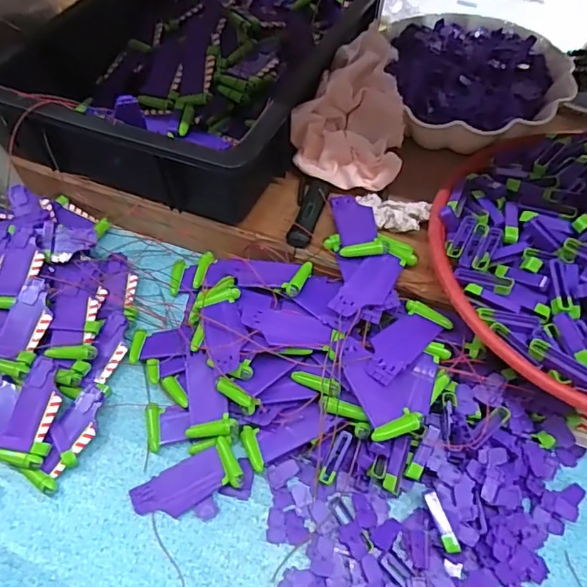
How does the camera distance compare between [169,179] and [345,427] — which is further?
[169,179]

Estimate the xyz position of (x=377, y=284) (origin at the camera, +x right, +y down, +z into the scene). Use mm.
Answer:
(72, -7, 438)

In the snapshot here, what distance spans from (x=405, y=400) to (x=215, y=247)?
0.819ft

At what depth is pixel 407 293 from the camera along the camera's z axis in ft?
1.498

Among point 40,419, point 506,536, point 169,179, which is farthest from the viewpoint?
point 169,179

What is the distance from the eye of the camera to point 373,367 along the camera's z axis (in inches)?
15.70

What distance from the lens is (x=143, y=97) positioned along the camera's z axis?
558 millimetres

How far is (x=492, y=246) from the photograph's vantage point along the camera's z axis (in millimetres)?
437

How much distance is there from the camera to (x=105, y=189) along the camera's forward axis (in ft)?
1.759

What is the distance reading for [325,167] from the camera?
504 mm

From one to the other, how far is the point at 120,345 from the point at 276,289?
0.157m

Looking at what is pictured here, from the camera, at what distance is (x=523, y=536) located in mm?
376

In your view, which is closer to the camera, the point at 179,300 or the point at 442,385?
the point at 442,385

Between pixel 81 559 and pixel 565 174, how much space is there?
53.0 cm

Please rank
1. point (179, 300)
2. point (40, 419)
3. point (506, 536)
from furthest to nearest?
point (179, 300) → point (40, 419) → point (506, 536)

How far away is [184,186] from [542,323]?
12.94 inches

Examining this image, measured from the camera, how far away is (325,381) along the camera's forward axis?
396 mm

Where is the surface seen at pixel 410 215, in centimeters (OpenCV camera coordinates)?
(10.8, -7.2, 47.2)

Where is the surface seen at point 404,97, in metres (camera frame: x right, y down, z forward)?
(0.110, -0.194, 0.511)

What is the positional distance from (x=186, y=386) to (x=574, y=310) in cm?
32.2

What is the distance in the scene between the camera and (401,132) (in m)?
0.521

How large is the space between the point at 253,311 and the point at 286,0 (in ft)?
1.442
